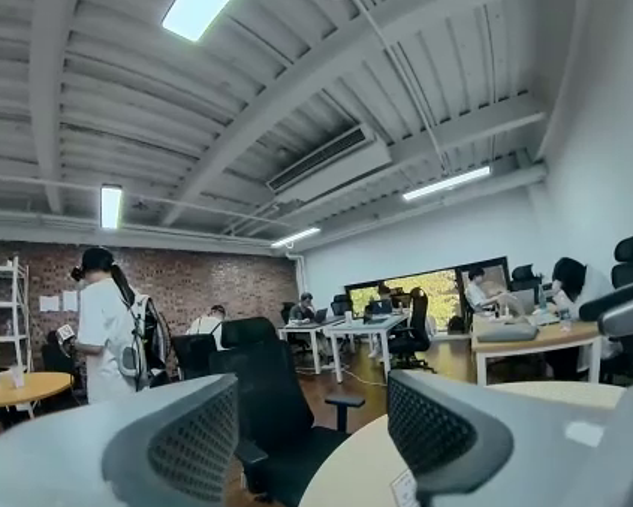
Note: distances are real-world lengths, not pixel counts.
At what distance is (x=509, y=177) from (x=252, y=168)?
3.603m

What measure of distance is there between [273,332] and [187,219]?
10.706 ft

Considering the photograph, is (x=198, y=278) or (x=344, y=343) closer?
(x=198, y=278)

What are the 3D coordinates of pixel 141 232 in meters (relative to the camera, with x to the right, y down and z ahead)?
(-2.860, -0.366, 3.153)

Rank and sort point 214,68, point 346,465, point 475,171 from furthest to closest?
point 475,171, point 214,68, point 346,465

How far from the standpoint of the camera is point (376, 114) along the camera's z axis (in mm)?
2103

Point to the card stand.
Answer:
[404, 495]

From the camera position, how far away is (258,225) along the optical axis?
4246 millimetres

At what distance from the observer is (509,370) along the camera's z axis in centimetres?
186.6

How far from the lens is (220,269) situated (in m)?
4.334

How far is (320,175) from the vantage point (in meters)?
2.602

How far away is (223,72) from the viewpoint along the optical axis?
1.401m

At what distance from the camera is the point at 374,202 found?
14.156 feet

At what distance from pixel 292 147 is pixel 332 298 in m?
3.712

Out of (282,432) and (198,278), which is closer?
(282,432)

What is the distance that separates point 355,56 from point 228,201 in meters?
2.881

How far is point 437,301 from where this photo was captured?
4.006 m

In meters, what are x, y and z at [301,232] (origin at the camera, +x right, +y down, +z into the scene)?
(-0.266, -0.376, 4.040)
